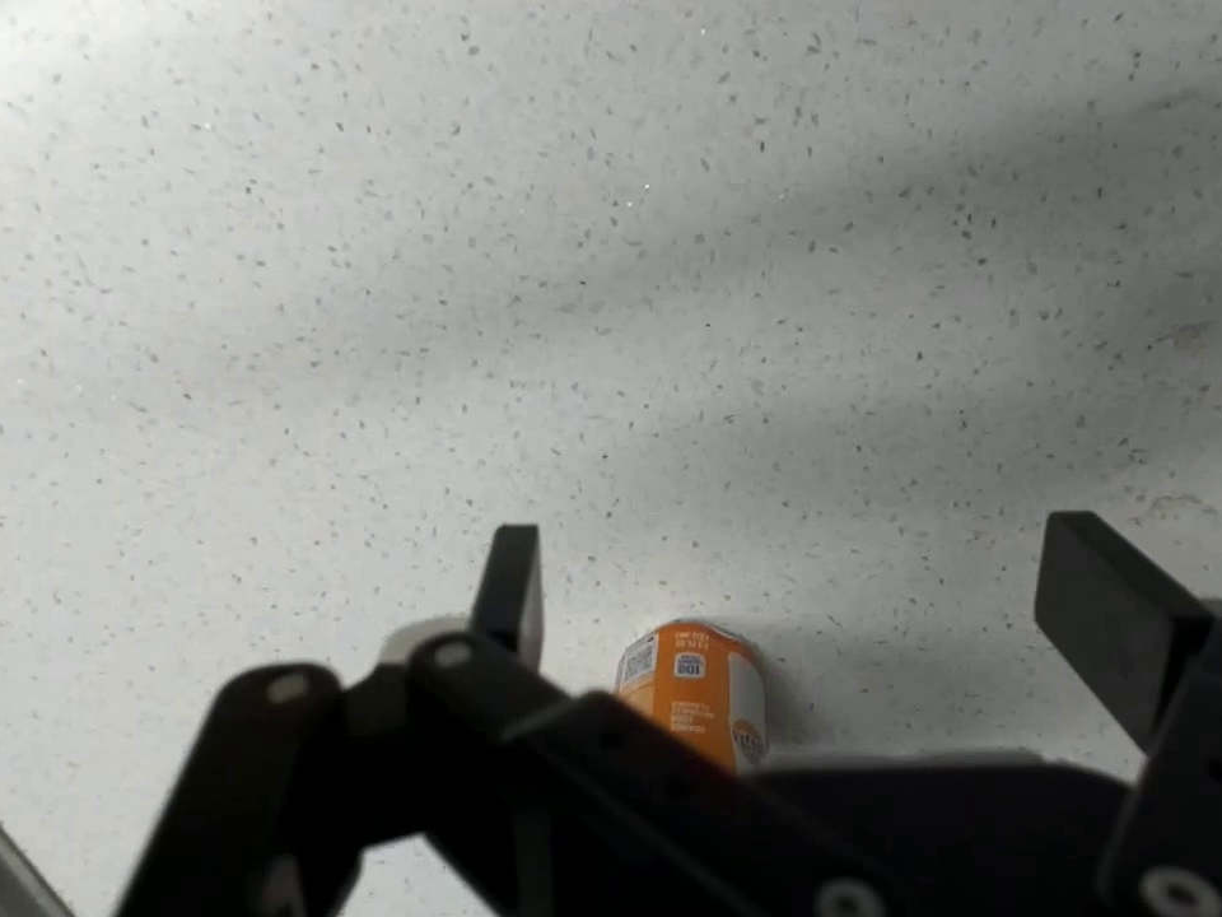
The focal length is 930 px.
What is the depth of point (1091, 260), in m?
0.28
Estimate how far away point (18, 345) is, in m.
0.33
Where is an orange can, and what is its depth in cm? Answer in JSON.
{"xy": [690, 670], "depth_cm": 32.2}
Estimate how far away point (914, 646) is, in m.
0.35
